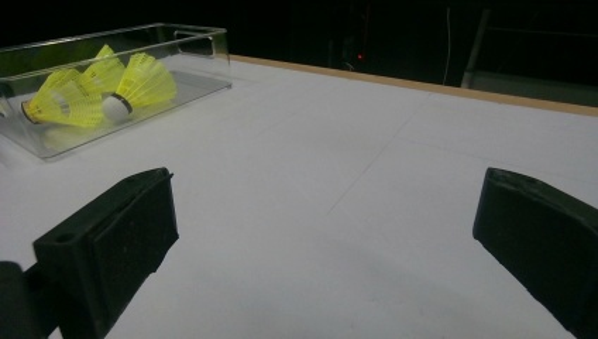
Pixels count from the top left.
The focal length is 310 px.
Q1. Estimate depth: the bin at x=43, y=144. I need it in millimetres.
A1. 275 mm.

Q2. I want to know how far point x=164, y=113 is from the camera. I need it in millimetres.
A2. 366 mm.

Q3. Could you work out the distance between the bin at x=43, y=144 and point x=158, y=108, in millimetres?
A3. 120 mm.

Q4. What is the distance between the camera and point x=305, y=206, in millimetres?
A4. 221 mm.

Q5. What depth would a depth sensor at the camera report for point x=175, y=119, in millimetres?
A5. 353 mm.

